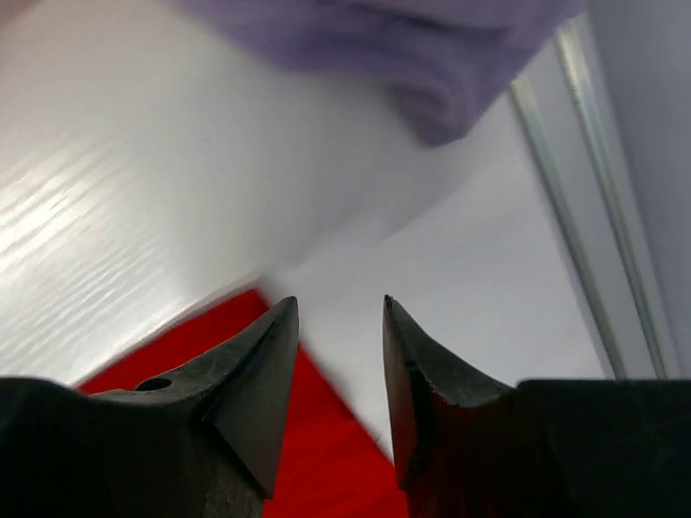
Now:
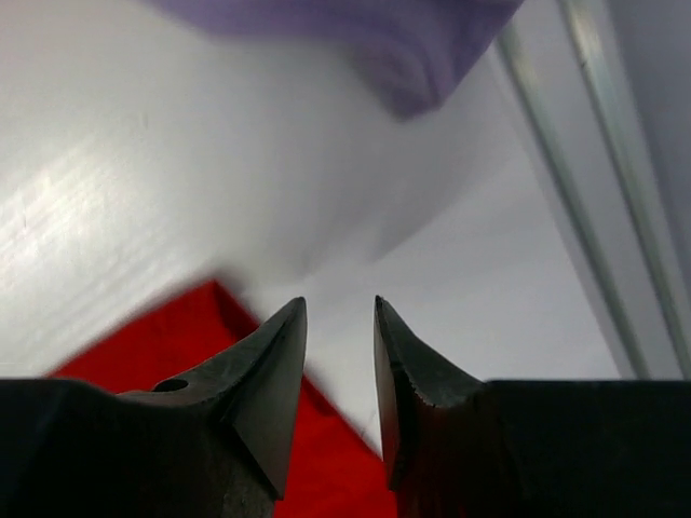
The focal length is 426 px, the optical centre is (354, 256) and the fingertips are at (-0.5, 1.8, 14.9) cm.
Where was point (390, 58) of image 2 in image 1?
[421, 92]
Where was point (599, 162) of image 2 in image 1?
[588, 186]
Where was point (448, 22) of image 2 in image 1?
[477, 61]
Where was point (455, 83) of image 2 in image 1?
[478, 115]
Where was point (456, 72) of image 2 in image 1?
[479, 105]
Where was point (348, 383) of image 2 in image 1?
[363, 385]
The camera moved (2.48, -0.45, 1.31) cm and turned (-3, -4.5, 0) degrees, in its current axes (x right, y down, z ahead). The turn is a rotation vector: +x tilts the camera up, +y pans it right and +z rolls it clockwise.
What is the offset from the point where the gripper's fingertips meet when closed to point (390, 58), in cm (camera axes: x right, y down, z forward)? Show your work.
In image 1: (421, 92)
Lens distortion: small
Without the rotation = (421, 92) rotated by (3, 4.5, 0) degrees = (458, 63)
Parallax in x = 458 − 390 = 68 px
Pixels from centre = 458 − 354 = 104 px
Depth = (focal length × move right − pixels from centre × move ahead) / parallax = (426 × 2.48 − 104 × 1.31) / 68 = (1056.48 − 136.24) / 68 = 920.24 / 68 = 13.5 cm
Right of the camera = (x − centre x) × depth / focal length = (390 − 354) × 13.5 / 426 = 1.1 cm
Down from the camera = (y − centre y) × depth / focal length = (58 − 256) × 13.5 / 426 = -6.3 cm
From the fingertips = (right, down, depth) − fingertips = (1.1, -6.3, 13.5) − (-0.5, 1.8, 14.9) = (1.6, -8.1, -1.4) cm
Between the fingers? no
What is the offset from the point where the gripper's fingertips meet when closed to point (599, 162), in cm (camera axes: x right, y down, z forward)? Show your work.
In image 1: (588, 186)
Lens distortion: small
Without the rotation = (588, 186) rotated by (3, 4.5, 0) degrees = (636, 159)
Parallax in x = 636 − 599 = 37 px
Pixels from centre = 636 − 354 = 282 px
Depth = (focal length × move right − pixels from centre × move ahead) / parallax = (426 × 2.48 − 282 × 1.31) / 37 = (1056.48 − 369.42) / 37 = 687.06 / 37 = 18.6 cm
Right of the camera ≈ 10.8 cm
Down from the camera ≈ -4.2 cm
From the fingertips = (right, down, depth) − fingertips = (10.8, -4.2, 18.6) − (-0.5, 1.8, 14.9) = (11.3, -6.0, 3.7) cm
Between the fingers? no
